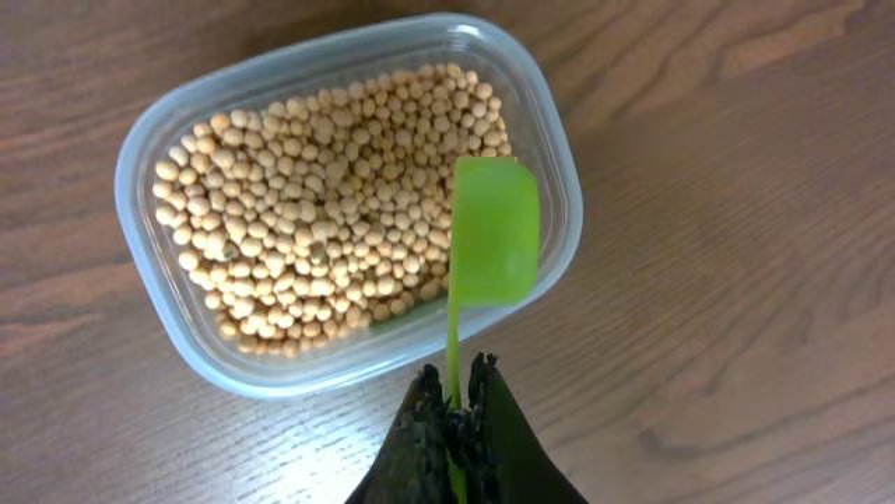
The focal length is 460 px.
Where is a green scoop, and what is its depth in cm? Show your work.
Pixel: (492, 230)
Edge pixels: (450, 281), (533, 284)
Size in the image = √((533 - 450)² + (284 - 281)²) = 83 px
Physical size ≈ 2.1 cm
Depth = focal length × physical size / size in the image = 460 × 2.1 / 83 = 11.6 cm
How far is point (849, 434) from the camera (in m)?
0.31
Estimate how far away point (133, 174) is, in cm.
14.8
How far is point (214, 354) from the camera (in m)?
0.15
